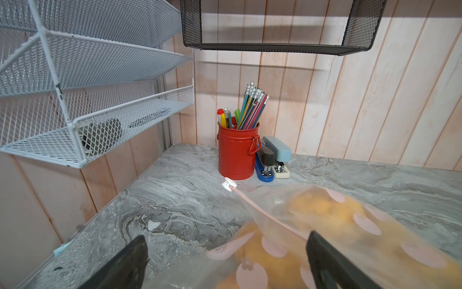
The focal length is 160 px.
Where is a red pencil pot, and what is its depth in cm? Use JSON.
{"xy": [238, 141], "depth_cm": 33.2}
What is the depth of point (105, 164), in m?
0.35
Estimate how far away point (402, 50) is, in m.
0.38
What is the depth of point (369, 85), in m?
0.41
